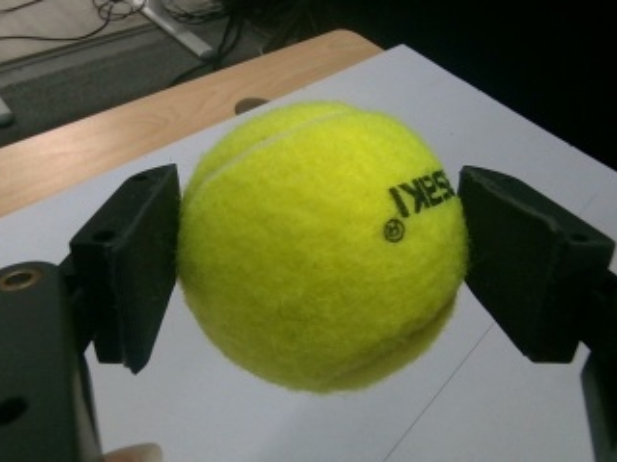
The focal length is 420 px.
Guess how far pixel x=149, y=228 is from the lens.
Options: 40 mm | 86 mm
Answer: 86 mm
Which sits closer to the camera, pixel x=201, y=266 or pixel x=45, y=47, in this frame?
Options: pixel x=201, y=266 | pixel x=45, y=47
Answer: pixel x=201, y=266
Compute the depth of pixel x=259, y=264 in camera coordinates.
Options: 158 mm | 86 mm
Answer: 86 mm
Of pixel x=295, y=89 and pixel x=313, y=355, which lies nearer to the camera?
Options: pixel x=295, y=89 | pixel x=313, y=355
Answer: pixel x=313, y=355
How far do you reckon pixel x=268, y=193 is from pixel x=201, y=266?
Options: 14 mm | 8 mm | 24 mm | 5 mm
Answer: 24 mm
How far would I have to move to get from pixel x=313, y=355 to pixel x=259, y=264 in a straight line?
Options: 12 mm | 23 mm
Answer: 23 mm
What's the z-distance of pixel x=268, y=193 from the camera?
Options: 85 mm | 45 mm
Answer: 85 mm
